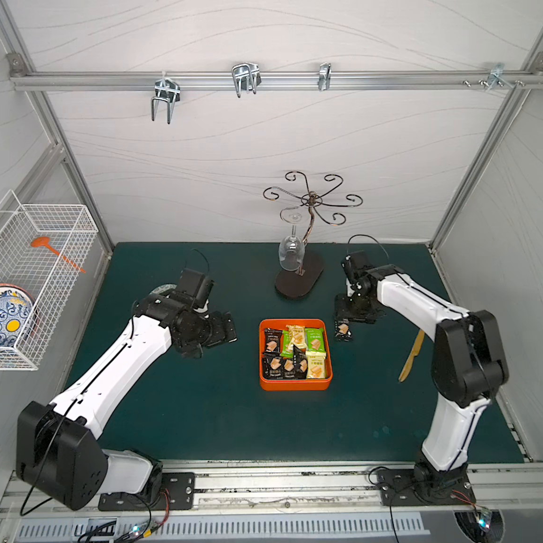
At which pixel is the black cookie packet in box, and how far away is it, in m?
(273, 365), 0.906 m
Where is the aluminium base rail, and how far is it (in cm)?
(224, 490), 76.2 cm
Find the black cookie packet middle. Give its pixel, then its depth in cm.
(299, 355), 92.1 cm
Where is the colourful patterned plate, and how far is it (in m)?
(13, 321), 0.635 m
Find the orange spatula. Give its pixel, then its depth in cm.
(43, 242), 79.2 cm
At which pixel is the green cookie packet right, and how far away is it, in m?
(314, 337), 0.967 m
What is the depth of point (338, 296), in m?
0.889
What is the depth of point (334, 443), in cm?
81.9
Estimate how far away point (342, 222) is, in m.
0.824
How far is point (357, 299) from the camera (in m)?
0.798
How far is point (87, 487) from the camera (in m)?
0.431
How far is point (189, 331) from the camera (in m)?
0.604
